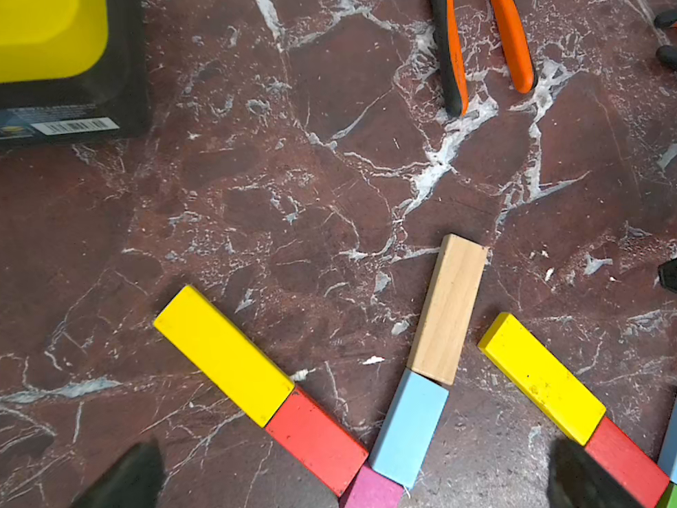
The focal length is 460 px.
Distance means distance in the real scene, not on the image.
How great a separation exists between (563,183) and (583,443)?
6.71 inches

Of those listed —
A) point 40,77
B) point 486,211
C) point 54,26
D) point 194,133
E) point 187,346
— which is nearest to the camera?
point 54,26

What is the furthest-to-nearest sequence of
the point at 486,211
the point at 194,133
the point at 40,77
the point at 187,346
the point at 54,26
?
the point at 486,211, the point at 194,133, the point at 187,346, the point at 40,77, the point at 54,26

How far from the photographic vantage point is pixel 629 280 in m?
0.349

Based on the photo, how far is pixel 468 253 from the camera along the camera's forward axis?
319 millimetres

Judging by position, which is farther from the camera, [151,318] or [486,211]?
[486,211]

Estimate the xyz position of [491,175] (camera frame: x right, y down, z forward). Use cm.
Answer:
(11.5, -5.6, 34.1)

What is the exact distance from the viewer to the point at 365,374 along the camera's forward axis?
0.320 m

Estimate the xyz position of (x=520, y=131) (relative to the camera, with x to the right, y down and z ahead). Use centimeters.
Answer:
(14.1, -9.0, 34.6)

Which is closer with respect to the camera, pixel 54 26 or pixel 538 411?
pixel 54 26

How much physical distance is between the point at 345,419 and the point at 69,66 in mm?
245

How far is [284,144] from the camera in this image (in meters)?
0.324

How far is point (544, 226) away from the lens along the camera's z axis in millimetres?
343

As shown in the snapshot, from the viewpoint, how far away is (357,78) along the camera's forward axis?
33.3cm

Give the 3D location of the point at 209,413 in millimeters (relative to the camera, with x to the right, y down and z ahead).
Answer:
(-81, 92, 307)

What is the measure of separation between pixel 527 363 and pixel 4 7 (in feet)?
1.076

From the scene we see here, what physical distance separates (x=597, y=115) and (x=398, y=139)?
0.545 feet

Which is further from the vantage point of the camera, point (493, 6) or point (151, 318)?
point (493, 6)

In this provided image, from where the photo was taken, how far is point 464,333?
31.6 centimetres

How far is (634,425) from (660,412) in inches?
0.91

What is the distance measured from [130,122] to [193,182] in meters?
0.054

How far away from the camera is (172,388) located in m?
0.305

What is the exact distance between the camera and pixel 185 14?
32.1 cm
